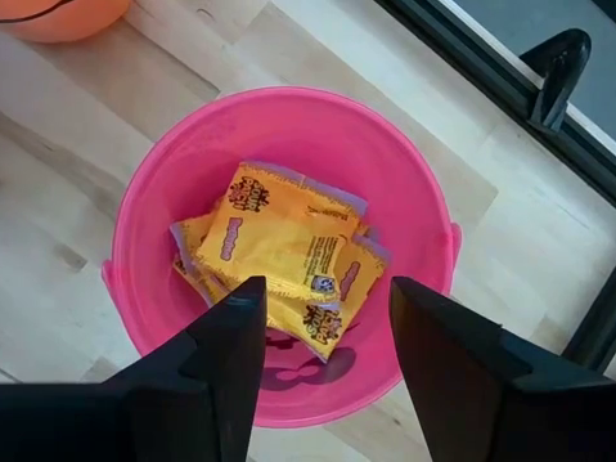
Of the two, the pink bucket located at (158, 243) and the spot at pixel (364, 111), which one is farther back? pink bucket located at (158, 243)
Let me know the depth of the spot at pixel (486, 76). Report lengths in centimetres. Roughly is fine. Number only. 31
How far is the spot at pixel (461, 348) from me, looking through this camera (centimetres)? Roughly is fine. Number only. 7
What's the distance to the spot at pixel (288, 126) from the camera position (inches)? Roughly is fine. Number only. 8
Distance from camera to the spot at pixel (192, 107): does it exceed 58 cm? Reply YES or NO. NO
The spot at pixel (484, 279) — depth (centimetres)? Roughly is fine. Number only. 32
